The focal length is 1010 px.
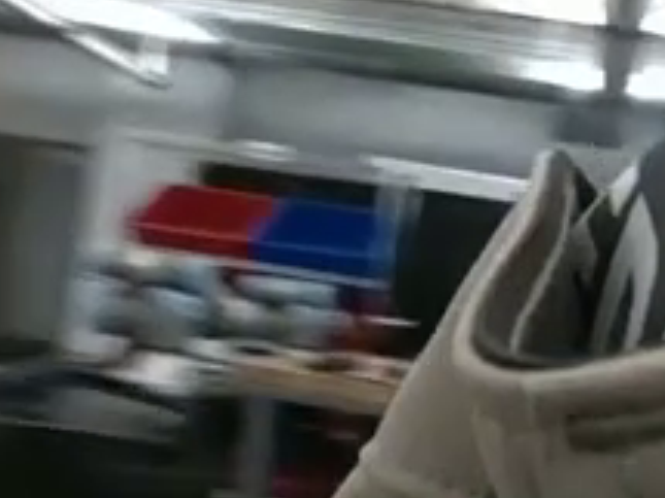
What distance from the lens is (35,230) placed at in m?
4.879

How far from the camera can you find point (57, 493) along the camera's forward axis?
0.416m

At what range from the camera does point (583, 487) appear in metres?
0.063

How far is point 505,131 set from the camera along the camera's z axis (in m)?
4.718

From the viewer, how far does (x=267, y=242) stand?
3895mm

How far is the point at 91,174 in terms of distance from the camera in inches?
192.54

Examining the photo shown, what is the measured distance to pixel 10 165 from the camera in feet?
16.041

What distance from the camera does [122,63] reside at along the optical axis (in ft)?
15.956

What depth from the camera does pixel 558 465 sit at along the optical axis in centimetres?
6.3
